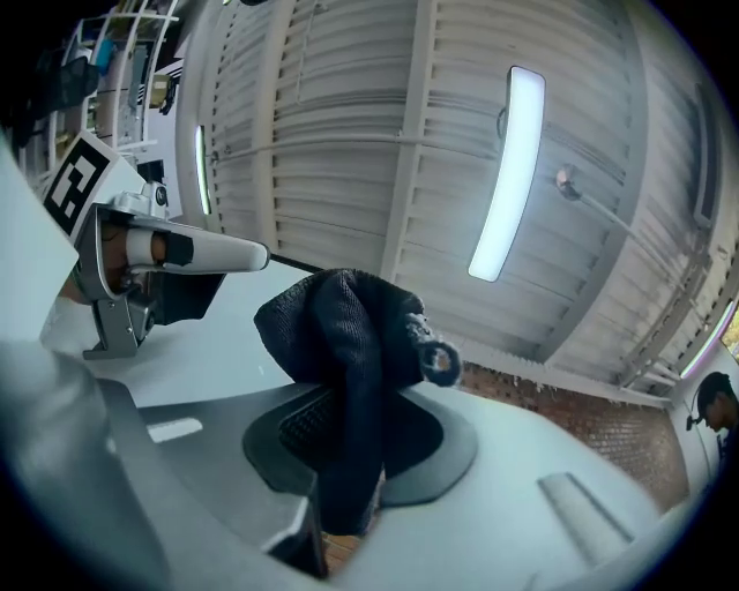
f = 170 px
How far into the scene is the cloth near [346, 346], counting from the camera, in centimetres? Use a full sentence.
In this image, the depth of the cloth near [346, 346] is roughly 9.4 cm.
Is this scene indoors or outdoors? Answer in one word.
Indoors
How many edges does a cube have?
A cube has twelve edges.
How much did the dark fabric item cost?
I can't tell what the dark fabric item cost from a photo.
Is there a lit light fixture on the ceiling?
Yes, a long white light is glowing on the ceiling.
